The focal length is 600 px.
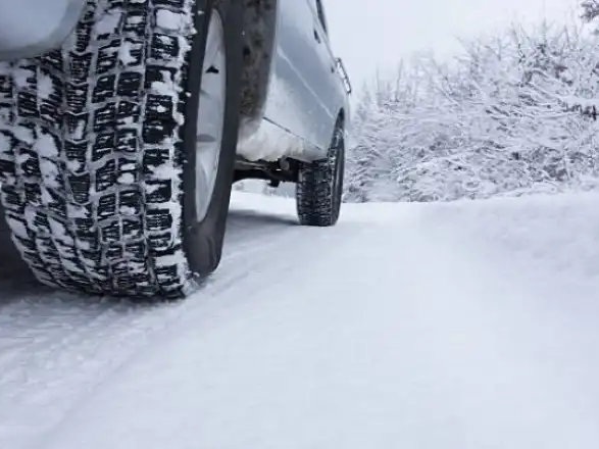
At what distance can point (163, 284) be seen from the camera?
1.20 m

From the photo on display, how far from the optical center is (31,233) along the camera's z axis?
108 centimetres

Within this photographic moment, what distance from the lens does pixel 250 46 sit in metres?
1.57

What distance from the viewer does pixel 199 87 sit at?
1.12 metres

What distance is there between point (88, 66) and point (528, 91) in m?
10.4

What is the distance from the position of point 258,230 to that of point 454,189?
1027 cm

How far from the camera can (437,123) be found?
49.2 feet

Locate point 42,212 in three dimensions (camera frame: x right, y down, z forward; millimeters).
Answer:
(-452, -21, 1050)

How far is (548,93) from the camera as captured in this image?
981cm

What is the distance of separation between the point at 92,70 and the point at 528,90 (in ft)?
34.7

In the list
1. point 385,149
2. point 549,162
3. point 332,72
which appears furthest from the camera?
point 385,149

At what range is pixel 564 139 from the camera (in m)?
9.60

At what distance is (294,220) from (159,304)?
8.83 ft

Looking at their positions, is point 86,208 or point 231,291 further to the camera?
point 231,291

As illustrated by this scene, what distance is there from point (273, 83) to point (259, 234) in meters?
1.26

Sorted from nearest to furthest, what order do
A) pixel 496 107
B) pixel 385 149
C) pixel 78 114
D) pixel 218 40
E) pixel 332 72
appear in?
pixel 78 114 < pixel 218 40 < pixel 332 72 < pixel 496 107 < pixel 385 149

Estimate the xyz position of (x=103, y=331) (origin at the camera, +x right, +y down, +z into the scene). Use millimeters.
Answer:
(-351, 191, 1073)

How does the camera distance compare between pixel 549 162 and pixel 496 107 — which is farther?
pixel 496 107

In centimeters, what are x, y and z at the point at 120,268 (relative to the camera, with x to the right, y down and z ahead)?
(-33, 8, 112)

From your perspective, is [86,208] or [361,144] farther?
[361,144]

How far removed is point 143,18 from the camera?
102cm

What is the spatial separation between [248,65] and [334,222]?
2137 mm

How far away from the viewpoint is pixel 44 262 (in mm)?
1136
